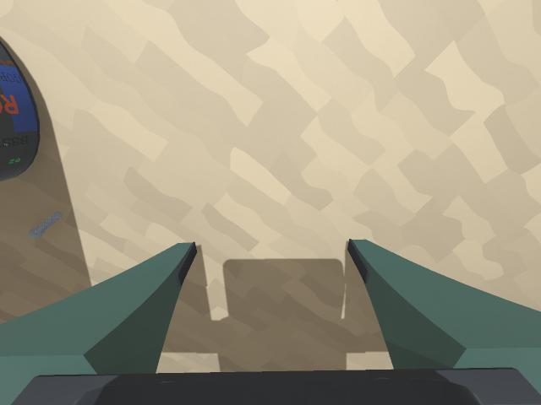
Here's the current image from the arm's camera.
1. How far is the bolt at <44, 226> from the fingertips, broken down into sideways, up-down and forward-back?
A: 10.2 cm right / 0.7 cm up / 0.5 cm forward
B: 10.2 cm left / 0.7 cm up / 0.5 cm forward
B: 10.2 cm left / 0.7 cm up / 0.5 cm forward
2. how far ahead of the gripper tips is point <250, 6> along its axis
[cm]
0.8 cm.
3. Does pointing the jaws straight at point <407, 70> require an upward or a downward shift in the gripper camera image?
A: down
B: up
B: up
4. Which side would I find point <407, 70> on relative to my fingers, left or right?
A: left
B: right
B: right
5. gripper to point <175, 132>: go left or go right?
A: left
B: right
A: left
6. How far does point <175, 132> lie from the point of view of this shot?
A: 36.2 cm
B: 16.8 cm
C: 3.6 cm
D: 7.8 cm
D: 7.8 cm
